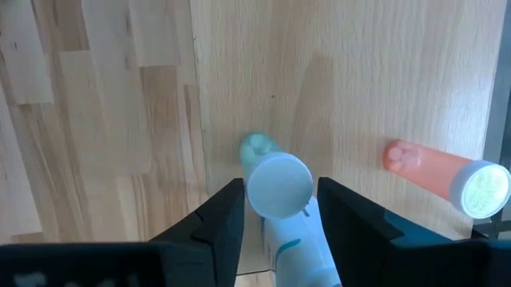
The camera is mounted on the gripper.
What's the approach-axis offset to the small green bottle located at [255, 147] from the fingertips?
Roughly 4.3 centimeters.
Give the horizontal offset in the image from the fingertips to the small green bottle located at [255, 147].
Best guess: 1.3 centimeters to the left.
